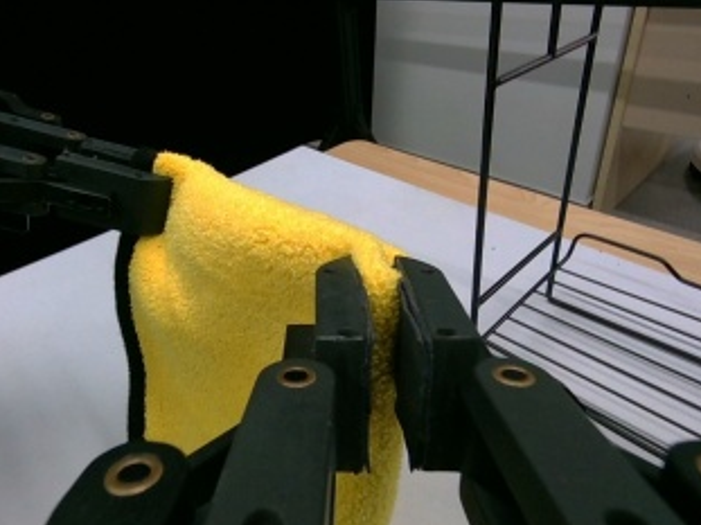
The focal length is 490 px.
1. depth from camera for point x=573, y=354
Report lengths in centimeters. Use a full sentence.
The range from the camera to point x=573, y=354 is 33.8 centimeters.
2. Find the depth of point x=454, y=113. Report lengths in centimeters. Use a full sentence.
In this image, the depth of point x=454, y=113 is roughly 168.0 centimeters.
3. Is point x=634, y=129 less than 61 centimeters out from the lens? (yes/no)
no
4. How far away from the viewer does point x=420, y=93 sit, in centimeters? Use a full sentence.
Relative to the camera, point x=420, y=93 sits at a depth of 173.9 centimeters.
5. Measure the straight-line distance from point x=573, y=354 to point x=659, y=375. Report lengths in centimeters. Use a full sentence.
Taking depth into account, point x=573, y=354 and point x=659, y=375 are 5.1 centimeters apart.
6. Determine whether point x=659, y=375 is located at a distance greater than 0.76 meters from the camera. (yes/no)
no
